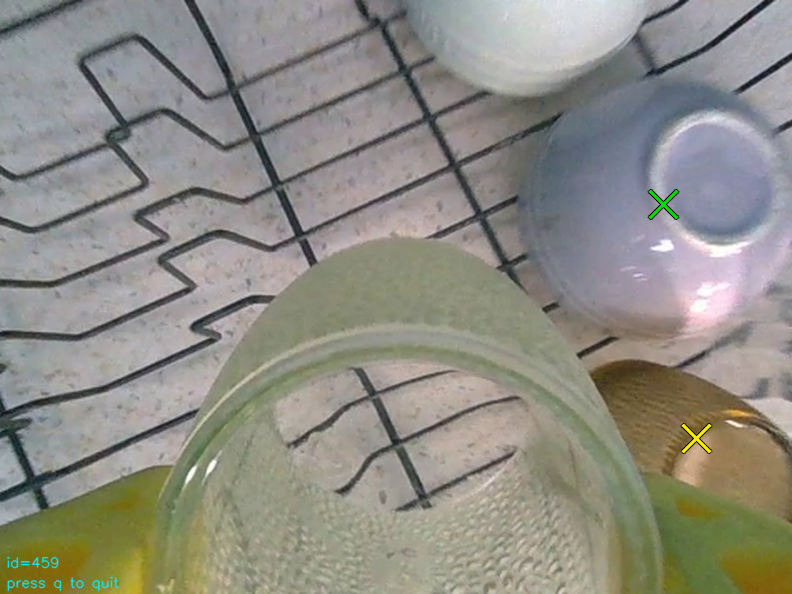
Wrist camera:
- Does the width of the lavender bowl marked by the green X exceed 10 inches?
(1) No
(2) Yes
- 1
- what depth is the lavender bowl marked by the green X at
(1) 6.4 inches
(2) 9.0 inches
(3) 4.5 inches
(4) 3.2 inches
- 2
